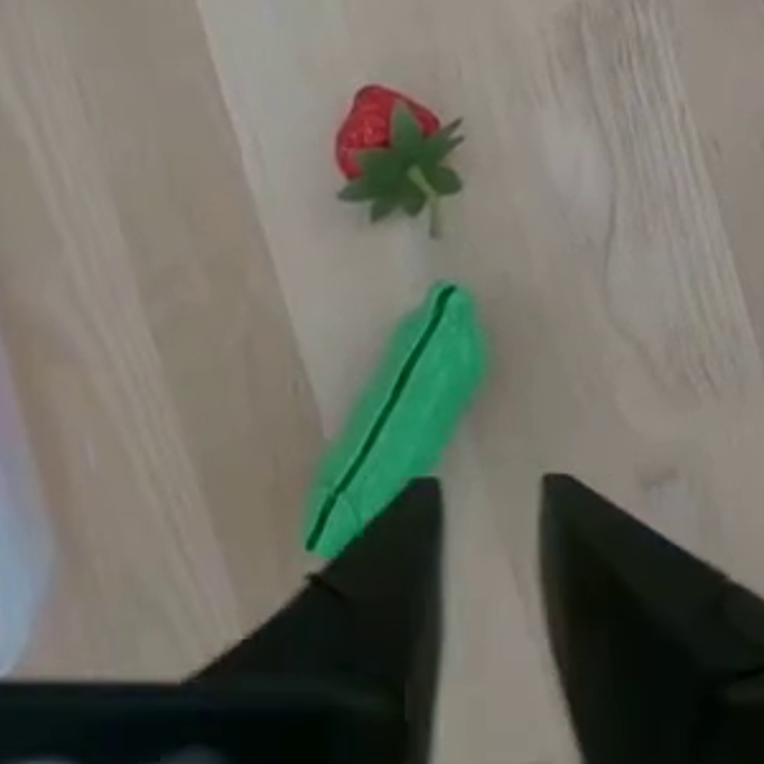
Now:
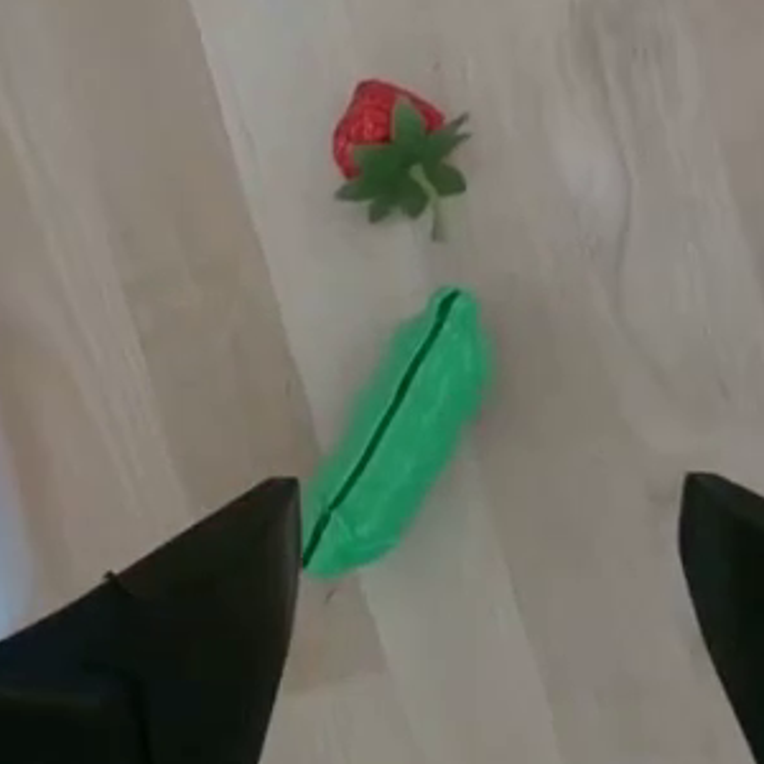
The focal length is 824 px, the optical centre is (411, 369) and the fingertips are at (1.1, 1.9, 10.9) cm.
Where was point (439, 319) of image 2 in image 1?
[436, 314]
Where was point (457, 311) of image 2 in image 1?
[453, 307]
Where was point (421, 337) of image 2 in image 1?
[419, 331]
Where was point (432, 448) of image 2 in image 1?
[430, 437]
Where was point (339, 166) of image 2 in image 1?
[342, 169]
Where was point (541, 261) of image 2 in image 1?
[533, 257]
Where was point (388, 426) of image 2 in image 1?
[388, 417]
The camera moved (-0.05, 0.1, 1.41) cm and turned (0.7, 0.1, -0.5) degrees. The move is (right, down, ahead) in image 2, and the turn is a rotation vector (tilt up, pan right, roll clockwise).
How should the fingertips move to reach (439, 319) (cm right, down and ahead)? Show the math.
Match in image 1: (436, 314)
Lens distortion: small
Without the rotation = (436, 314) rotated by (-0.7, -0.1, 0.5) degrees = (435, 324)
Shift in y = 324 − 319 = 5 px, too small to triangulate
Estimated depth ≈ 23.5 cm
Right of the camera = (x − centre x) × depth / focal length = (439 − 411) × 23.5 / 824 = 0.8 cm
Down from the camera = (y − centre y) × depth / focal length = (319 − 369) × 23.5 / 824 = -1.4 cm
Offset = (right, down, depth) − fingertips = (0.8, -1.4, 23.5) − (1.1, 1.9, 10.9) = (-0.3, -3.3, 12.6) cm
Would closing now pinch that exact spot? no
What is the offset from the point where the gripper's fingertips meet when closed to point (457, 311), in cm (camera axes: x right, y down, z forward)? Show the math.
Match in image 1: (453, 307)
Lens distortion: small
Without the rotation = (453, 307) rotated by (-0.7, -0.1, 0.5) degrees = (452, 317)
Shift in y = 317 − 311 = 6 px, too small to triangulate
Estimated depth ≈ 23.4 cm
Right of the camera = (x − centre x) × depth / focal length = (457 − 411) × 23.4 / 824 = 1.3 cm
Down from the camera = (y − centre y) × depth / focal length = (311 − 369) × 23.4 / 824 = -1.6 cm
Offset = (right, down, depth) − fingertips = (1.3, -1.6, 23.4) − (1.1, 1.9, 10.9) = (0.2, -3.5, 12.5) cm
Would closing now pinch that exact spot? no
